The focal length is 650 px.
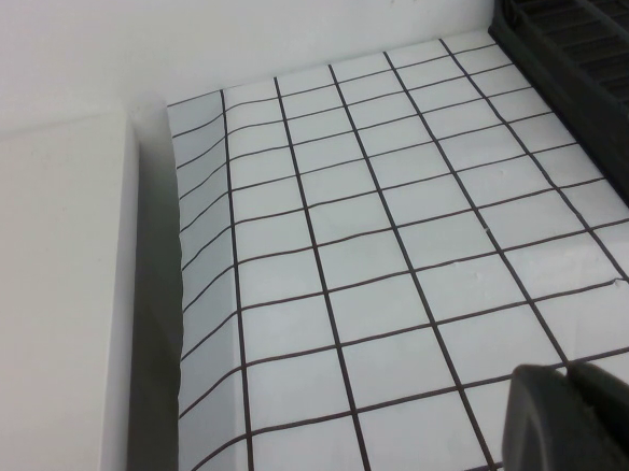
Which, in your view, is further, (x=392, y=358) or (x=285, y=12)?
(x=285, y=12)

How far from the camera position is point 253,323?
1.101 feet

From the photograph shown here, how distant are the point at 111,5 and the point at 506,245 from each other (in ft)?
1.079

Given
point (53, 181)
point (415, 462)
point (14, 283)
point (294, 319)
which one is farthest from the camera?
point (53, 181)

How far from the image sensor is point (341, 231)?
1.237 feet

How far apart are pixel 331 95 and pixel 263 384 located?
264 mm

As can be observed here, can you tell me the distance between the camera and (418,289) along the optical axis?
0.334 m

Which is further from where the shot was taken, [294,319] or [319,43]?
[319,43]

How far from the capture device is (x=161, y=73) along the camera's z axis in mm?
518

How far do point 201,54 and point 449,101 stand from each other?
0.195 meters

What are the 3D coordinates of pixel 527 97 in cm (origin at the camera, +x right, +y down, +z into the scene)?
(14.4, -9.4, 44.9)

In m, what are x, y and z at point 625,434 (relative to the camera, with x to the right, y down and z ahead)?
(0.043, 0.028, 0.091)

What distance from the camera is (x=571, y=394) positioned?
0.100 metres

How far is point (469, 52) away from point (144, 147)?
0.895ft

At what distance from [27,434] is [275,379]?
118mm

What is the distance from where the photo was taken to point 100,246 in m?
0.409

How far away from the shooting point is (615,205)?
1.172ft

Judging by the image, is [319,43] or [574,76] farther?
[319,43]

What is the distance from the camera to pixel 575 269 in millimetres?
328

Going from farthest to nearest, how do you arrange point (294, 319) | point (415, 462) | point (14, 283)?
point (14, 283) > point (294, 319) > point (415, 462)

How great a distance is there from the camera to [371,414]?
286mm

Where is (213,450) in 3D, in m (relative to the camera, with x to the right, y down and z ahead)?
(-0.044, 0.095, 0.289)

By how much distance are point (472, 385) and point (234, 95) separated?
1.058 ft
